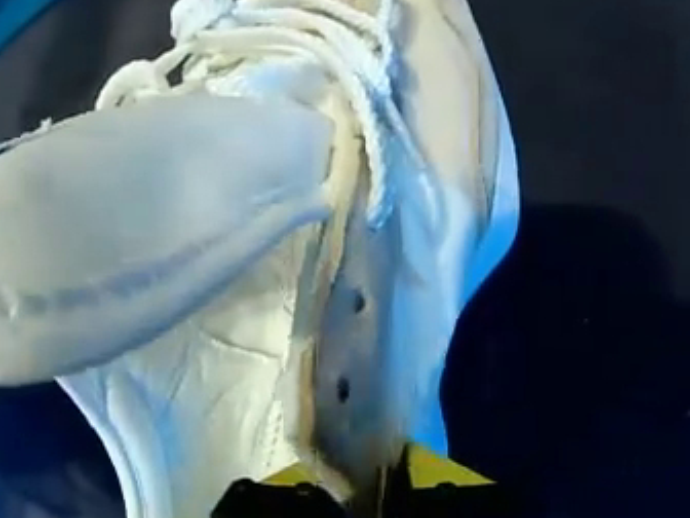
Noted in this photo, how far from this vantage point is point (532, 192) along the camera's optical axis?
0.155 m

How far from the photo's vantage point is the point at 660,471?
12.7 centimetres

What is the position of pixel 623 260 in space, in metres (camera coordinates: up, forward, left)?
(0.001, 0.141, -0.106)

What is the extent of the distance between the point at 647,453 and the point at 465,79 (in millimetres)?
158

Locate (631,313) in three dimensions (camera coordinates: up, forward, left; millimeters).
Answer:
(-20, 138, -109)

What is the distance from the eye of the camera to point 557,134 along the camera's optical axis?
0.499ft

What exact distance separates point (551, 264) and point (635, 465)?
9.3 centimetres

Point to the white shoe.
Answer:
(424,167)

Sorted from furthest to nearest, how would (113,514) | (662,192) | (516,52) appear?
(113,514)
(516,52)
(662,192)

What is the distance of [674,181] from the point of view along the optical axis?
0.436 ft

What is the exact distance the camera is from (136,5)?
0.251 meters

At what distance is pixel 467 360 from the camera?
16.1cm

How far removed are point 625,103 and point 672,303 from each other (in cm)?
8.3

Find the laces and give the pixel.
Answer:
(288,33)

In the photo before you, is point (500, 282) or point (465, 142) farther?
point (500, 282)

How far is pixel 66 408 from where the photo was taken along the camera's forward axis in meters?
0.256

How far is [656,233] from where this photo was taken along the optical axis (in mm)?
136

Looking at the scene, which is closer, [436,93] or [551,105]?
[436,93]

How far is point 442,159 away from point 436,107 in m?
0.015

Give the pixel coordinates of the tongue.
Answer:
(103,239)
